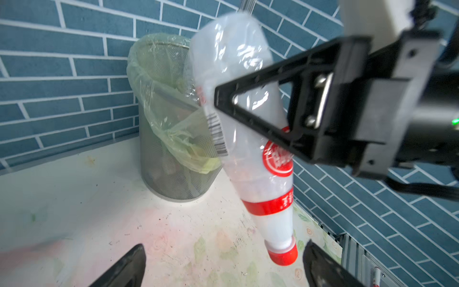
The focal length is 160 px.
1. State the lateral offset of the red cap with respect to the gripper tips. Tell me briefly.
Roughly 0.064m to the right for the red cap.
2. how far left right up down to get on the bottle near (228, 52)
Answer in a sentence.
Move the gripper 0.006m to the right and 0.099m up.
3. How far does the TCP still need to travel forward to reach the level of the bottle near (228, 52)? Tell me briefly.
About 0.082m.
